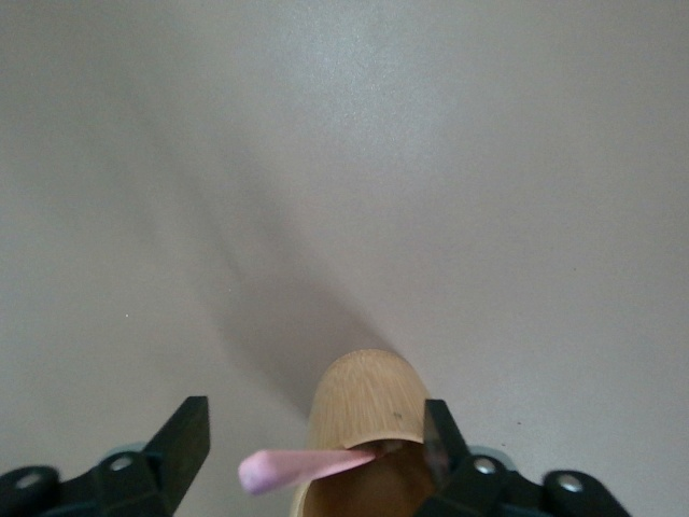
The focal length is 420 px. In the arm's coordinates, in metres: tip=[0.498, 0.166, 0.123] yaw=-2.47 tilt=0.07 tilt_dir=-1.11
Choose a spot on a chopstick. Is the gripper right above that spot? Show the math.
Chopstick: at (306, 466)
Going straight down, the gripper lands at: (319, 411)
Gap right in the image ≈ -0.002 m
Gap up in the image ≈ 0.004 m
Image right, in the arm's axes = (cos(yaw), sin(yaw)) = (cos(-2.47), sin(-2.47)) = (-0.783, -0.622)
Image up, in the arm's axes = (-sin(yaw), cos(yaw)) = (0.622, -0.783)
Move = gap right × image right + gap up × image up = -0.002 × (-0.783, -0.622) + 0.004 × (0.622, -0.783) = (0.004, -0.002) m
Target = tip + move = (0.498, 0.166) + (0.004, -0.002) = (0.502, 0.164) m
Distance to move = √(0.004² + (-0.002)²) = 0.004 m
Lined up (within 0.02 m)? 0.004 < 0.02, so yes
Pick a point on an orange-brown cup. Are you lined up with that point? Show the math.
Orange-brown cup: at (366, 397)
Going straight down, the gripper lands at: (319, 411)
Gap right in the image ≈ 0.021 m
Gap up in the image ≈ -0.010 m, ignoring height (the point only appears above the landing spot because of the viewpoint)
Image right, in the arm's axes = (cos(yaw), sin(yaw)) = (cos(-2.47), sin(-2.47)) = (-0.783, -0.622)
Image up, in the arm's axes = (-sin(yaw), cos(yaw)) = (0.622, -0.783)
Move = gap right × image right + gap up × image up = 0.021 × (-0.783, -0.622) + (-0.010) × (0.622, -0.783) = (-0.023, -0.005) m
Target = tip + move = (0.498, 0.166) + (-0.023, -0.005) = (0.475, 0.161) m
Distance to move = √((-0.023)² + (-0.005)²) = 0.024 m
Lined up (within 0.02 m)? 0.024 ≥ 0.02, so no
